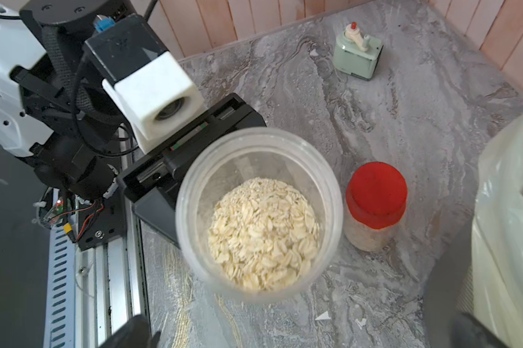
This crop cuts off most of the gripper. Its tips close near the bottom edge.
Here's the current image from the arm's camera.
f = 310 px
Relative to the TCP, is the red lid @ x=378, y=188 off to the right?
yep

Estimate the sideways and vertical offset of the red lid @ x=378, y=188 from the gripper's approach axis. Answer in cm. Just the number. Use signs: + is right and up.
[8.3, -10.1]

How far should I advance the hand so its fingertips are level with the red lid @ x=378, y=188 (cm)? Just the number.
24.1

